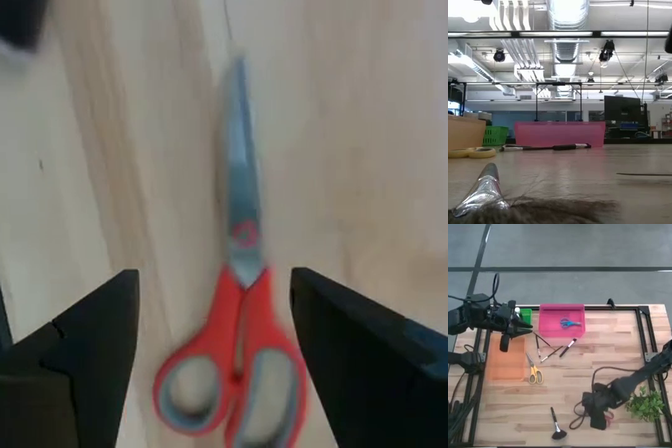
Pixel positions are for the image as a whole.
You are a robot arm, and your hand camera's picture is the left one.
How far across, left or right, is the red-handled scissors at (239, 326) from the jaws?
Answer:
1.6 centimeters to the right
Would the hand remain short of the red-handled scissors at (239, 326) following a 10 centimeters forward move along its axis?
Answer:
No
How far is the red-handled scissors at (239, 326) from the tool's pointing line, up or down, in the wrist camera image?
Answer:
6.0 centimeters down
